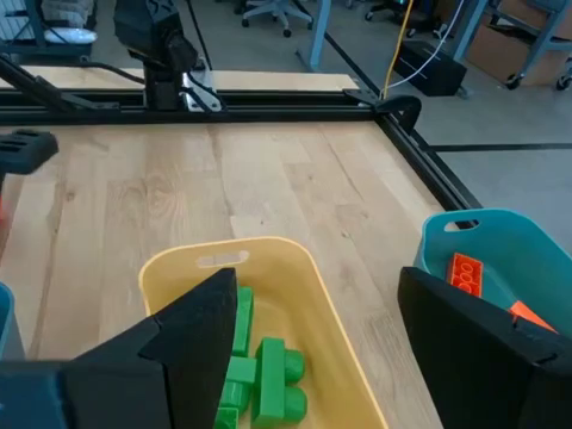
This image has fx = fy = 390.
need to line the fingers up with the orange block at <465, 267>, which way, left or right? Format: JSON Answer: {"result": "right"}
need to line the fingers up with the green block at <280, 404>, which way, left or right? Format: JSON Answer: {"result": "left"}
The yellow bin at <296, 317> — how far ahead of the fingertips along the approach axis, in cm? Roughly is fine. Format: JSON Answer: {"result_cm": 21}
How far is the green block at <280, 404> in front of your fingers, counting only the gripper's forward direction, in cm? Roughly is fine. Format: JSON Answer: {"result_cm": 12}
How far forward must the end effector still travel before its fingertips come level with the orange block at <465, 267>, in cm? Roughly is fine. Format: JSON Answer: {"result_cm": 28}
